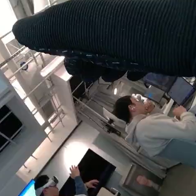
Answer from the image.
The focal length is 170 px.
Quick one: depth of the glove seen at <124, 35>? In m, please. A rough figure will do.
Around 0.07 meters.
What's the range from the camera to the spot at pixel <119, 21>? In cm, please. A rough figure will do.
It's about 7 centimeters away.
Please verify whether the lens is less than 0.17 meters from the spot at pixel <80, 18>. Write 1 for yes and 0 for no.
1
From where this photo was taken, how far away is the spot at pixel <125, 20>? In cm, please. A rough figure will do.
The spot at pixel <125, 20> sits about 6 centimeters away.
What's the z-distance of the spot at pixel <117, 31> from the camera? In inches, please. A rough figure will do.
Roughly 3 inches.
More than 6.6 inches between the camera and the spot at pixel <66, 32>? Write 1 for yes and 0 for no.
0
